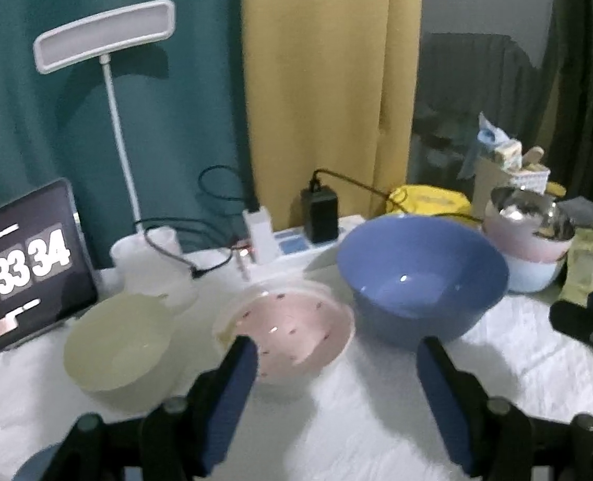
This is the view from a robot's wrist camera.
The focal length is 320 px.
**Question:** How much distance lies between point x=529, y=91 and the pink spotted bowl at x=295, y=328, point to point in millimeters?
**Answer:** Taking depth into account, point x=529, y=91 and the pink spotted bowl at x=295, y=328 are 1173 millimeters apart.

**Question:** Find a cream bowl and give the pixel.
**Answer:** x=120, y=349

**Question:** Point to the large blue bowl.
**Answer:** x=423, y=276

